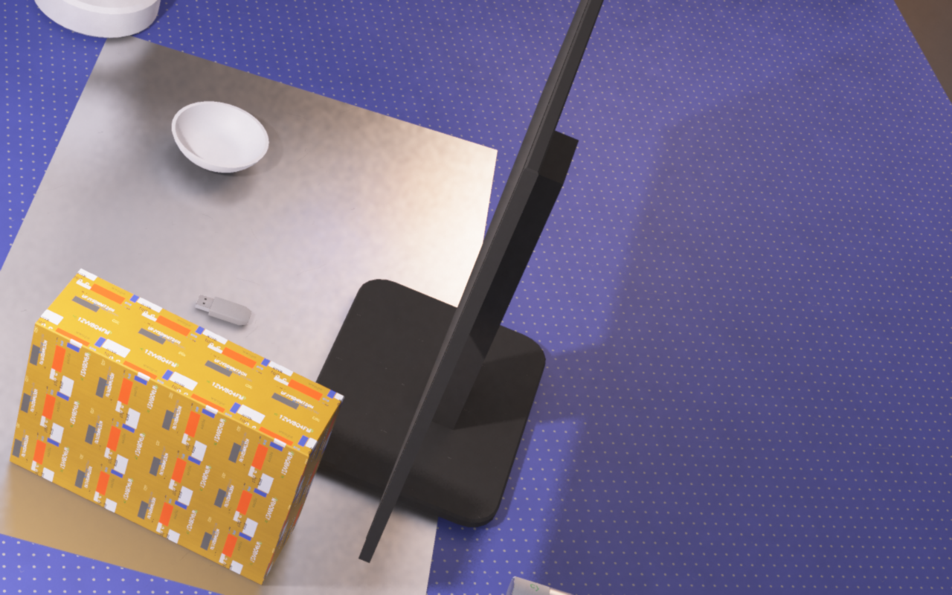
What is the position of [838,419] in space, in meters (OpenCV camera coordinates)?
(0.322, 0.108, 1.573)

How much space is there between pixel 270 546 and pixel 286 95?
55.6 cm

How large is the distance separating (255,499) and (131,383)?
11.7cm

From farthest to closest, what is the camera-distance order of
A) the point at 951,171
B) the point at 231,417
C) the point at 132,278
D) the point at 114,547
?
the point at 951,171 → the point at 132,278 → the point at 114,547 → the point at 231,417

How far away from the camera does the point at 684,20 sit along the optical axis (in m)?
1.953

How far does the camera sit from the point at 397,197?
1.602m

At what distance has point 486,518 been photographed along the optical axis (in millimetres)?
1358

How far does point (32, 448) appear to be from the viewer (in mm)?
1256

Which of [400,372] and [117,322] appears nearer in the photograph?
[117,322]

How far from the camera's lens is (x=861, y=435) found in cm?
156.7

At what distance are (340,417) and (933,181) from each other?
80.2 centimetres

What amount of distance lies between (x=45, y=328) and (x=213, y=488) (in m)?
0.158

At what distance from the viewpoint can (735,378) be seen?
1.570 m

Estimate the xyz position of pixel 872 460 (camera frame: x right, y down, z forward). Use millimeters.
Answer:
(347, 142, 1549)

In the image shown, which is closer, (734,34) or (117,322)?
(117,322)

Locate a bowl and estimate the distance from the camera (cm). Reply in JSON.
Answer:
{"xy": [219, 136], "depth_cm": 158.1}

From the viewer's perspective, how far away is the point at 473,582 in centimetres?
132.5

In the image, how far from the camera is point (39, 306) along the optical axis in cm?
138.5

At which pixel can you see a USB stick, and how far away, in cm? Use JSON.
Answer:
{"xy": [224, 309], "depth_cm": 143.1}
